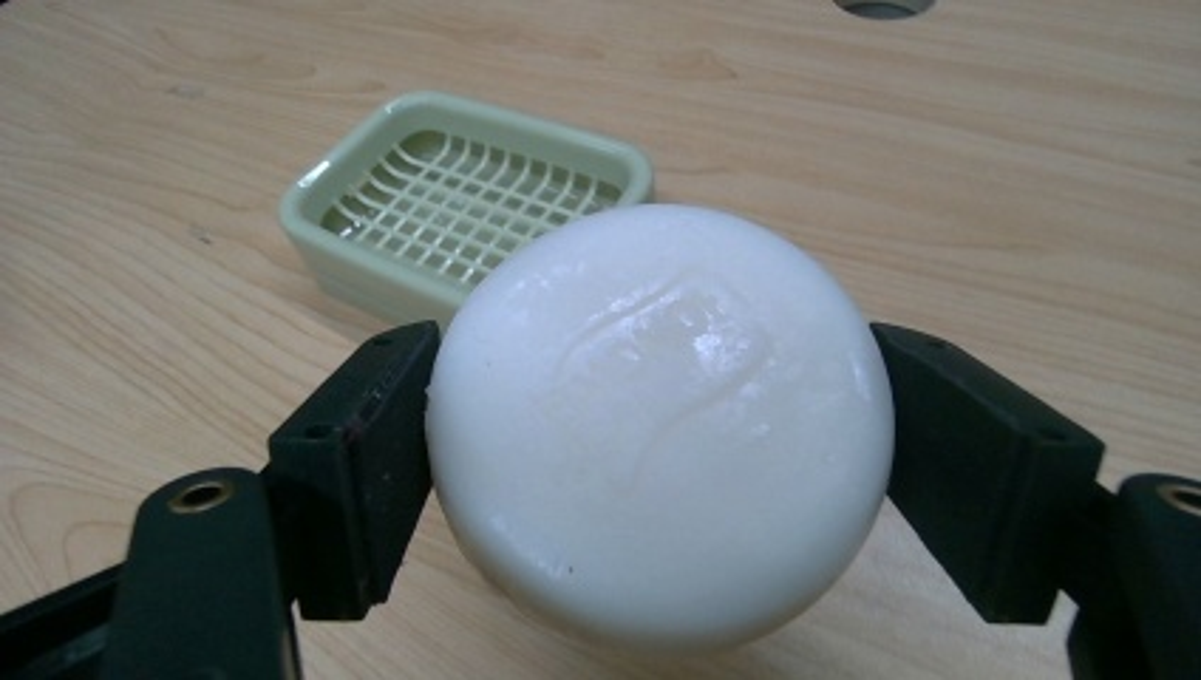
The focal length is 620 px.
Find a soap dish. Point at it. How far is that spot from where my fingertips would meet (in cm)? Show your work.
Where the fingertips would meet: pixel (648, 375), depth: about 11.2 cm
Soap dish: pixel (457, 177), depth: about 24.2 cm
Forward = object depth - fingertip depth = 24.2 - 11.2 = 13.0 cm
Right of the fingertips: about -6.5 cm
Down from the fingertips: about -7.0 cm
Distance = sqrt(forward^2 + right^2 + down^2) = sqrt(13.0^2 + (-6.5)^2 + (-7.0)^2) = 16.1 cm
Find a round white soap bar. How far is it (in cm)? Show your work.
Position in the image: (661, 417)
Edges: (429, 429), (890, 429)
Size in the image = 890 - 429 = 461 px
True size: about 5.7 cm
Depth = focal length * true size / size in the image = 620 * 5.7 / 461 = 7.7 cm
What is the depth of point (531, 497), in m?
0.070
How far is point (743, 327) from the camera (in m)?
0.073
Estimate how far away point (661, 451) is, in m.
0.069
